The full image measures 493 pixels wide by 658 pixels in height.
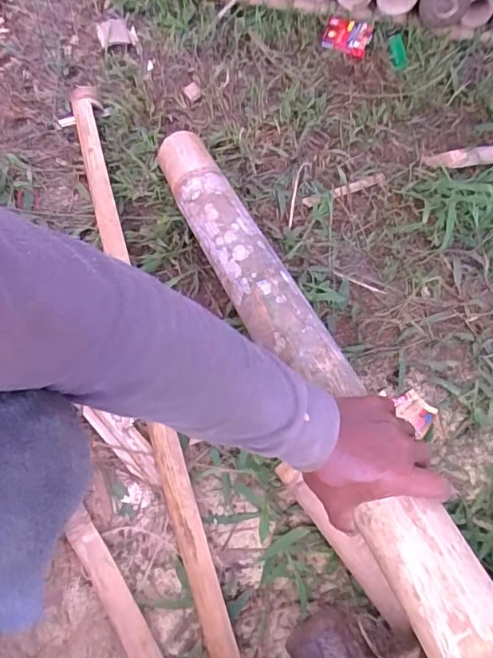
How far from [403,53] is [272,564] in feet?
3.41

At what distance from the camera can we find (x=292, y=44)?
1.03 meters

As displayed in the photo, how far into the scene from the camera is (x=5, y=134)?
0.79 meters

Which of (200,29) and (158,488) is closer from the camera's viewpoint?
(158,488)

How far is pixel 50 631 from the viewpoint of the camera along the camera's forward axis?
1.673 ft

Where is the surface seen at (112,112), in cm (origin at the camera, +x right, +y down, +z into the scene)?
(-22.7, -36.5, 83.9)

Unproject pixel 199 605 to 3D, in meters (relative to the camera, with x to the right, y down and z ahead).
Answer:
(-0.050, 0.289, 0.520)

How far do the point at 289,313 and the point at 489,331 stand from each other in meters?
0.35

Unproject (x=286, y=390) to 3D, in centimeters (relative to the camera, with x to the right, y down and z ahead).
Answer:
(3.0, 4.6, 37.4)

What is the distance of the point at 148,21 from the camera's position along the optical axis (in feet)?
3.28

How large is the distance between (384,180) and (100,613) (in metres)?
0.77

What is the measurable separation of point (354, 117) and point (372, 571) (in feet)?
2.52

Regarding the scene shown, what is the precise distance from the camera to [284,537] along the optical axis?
0.57m

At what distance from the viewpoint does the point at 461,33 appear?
1.09 metres

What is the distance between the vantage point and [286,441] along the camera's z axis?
382 millimetres

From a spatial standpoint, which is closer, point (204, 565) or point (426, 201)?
point (204, 565)

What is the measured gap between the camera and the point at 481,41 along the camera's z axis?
1.10 meters

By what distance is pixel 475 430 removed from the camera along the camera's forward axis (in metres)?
0.65

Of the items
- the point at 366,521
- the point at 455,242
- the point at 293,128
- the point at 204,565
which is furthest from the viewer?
the point at 293,128

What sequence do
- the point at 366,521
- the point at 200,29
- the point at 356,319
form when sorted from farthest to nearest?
the point at 200,29, the point at 356,319, the point at 366,521

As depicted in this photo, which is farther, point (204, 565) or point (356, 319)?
point (356, 319)

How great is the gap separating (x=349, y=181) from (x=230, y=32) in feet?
1.51

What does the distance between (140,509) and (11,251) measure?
17.19 inches
